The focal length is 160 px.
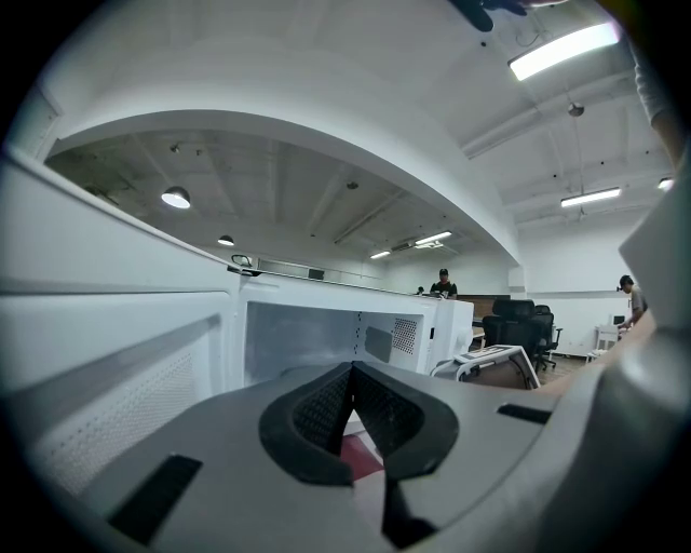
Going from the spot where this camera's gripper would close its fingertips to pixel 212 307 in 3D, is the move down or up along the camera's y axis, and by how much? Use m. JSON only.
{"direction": "up", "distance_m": 0.035}

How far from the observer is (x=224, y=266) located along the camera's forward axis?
0.324ft

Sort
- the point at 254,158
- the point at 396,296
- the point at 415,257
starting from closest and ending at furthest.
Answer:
the point at 396,296 < the point at 254,158 < the point at 415,257

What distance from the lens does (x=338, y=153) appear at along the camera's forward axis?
1154mm

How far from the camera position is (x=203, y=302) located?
2.96 inches

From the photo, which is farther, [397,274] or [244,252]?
[397,274]

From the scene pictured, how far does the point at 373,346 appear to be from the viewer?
39.4 centimetres

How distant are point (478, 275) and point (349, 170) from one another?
4228mm

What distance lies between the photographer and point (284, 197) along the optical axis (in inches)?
137.20

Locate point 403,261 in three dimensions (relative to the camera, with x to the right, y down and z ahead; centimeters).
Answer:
(192.3, -60.9, 546.8)

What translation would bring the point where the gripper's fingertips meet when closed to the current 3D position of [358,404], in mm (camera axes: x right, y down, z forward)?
(-1, 31, -16)

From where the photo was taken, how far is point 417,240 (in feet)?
14.38

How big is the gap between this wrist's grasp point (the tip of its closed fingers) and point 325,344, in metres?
0.39

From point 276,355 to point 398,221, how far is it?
4174mm

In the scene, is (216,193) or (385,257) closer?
(216,193)

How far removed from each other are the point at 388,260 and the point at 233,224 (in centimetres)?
527.4

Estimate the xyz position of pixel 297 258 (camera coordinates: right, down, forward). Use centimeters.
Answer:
(-161.7, -66.6, 505.6)

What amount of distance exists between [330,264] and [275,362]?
5090mm

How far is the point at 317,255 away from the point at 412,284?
3.27 m

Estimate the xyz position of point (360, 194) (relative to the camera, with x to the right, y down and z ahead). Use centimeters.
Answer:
(26.0, -180.9, 324.1)

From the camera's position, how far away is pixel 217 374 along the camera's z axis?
98 mm

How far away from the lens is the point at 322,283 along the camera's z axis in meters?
0.19

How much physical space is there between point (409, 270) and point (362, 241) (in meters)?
1.89

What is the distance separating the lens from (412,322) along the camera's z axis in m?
0.30

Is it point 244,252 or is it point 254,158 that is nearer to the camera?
point 254,158

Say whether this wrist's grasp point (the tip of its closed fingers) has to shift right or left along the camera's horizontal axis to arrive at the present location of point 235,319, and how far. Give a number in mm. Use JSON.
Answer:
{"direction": "left", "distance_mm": 121}

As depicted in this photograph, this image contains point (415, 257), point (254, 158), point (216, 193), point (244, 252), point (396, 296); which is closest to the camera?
point (396, 296)
